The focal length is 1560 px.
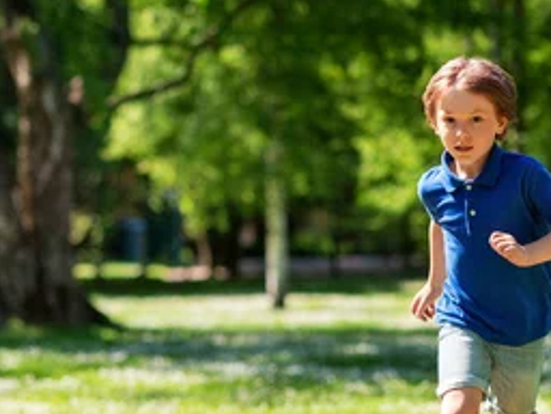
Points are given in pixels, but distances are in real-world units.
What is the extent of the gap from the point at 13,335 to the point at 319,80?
34.7ft

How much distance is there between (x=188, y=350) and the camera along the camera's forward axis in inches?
821

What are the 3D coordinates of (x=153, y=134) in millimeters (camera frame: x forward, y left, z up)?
(39069, 3035, 1797)

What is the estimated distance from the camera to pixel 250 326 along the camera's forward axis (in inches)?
1080

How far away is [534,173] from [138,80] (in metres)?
29.5

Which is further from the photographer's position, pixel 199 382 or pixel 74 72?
pixel 74 72

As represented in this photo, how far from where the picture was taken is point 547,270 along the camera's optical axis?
7259mm

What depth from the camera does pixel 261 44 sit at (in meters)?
27.4

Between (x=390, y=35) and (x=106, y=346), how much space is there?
28.0 feet

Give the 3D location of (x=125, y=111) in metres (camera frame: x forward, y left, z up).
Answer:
(40.65, 3.88, 2.48)

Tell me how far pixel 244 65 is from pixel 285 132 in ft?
7.90

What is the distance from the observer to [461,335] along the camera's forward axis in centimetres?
718

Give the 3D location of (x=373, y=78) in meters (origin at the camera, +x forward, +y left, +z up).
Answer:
(32.11, -2.00, 2.62)

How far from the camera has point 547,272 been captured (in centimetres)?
726

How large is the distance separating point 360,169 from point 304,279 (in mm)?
9927

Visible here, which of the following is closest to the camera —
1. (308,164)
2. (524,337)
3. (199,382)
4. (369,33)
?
(524,337)

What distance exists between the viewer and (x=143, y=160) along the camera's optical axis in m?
44.6

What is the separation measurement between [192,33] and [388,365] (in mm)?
9597

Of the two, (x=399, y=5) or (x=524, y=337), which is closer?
(x=524, y=337)

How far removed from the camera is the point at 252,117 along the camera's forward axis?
33615 mm

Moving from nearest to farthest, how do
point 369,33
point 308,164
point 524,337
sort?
point 524,337 < point 369,33 < point 308,164

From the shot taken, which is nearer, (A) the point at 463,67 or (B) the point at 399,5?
(A) the point at 463,67

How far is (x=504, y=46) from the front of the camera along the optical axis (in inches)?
1139
